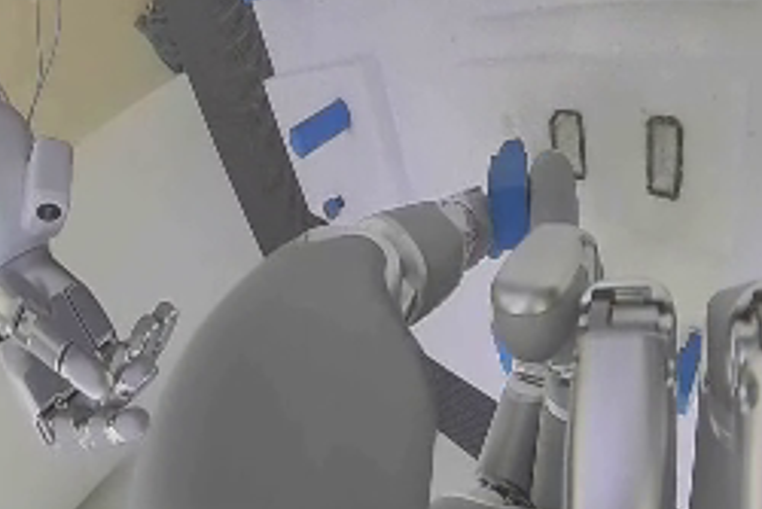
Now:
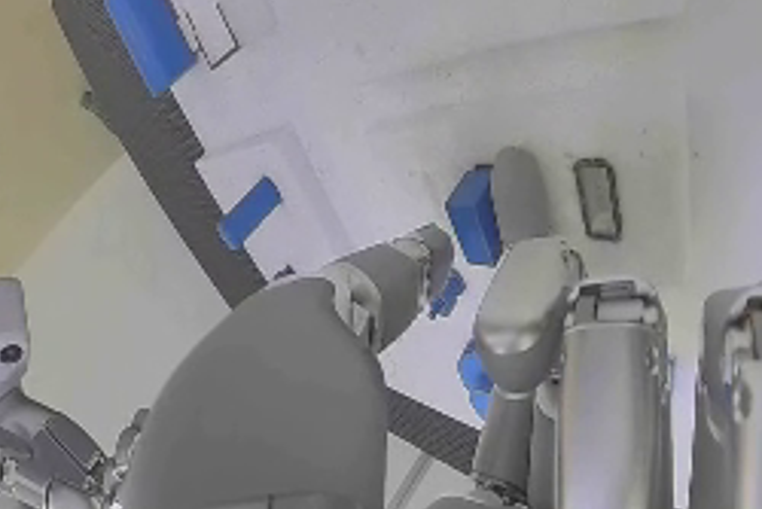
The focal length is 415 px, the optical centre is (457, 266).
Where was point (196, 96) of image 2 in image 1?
[283, 14]
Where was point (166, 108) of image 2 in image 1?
[243, 26]
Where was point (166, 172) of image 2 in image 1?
[222, 94]
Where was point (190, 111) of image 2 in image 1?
[270, 31]
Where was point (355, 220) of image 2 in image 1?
[417, 160]
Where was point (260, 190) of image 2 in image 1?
[331, 111]
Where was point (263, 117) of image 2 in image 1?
[349, 43]
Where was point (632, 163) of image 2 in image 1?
[699, 126]
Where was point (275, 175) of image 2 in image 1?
[350, 98]
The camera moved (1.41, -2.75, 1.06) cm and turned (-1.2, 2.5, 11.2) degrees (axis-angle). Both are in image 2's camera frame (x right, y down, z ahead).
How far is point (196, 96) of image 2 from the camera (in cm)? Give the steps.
Same point in image 1: (283, 14)
Lens distortion: too large to triangulate
Depth ≈ 24.0 cm
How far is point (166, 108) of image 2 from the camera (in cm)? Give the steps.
Same point in image 1: (243, 26)
Lens distortion: too large to triangulate
Depth ≈ 29.4 cm
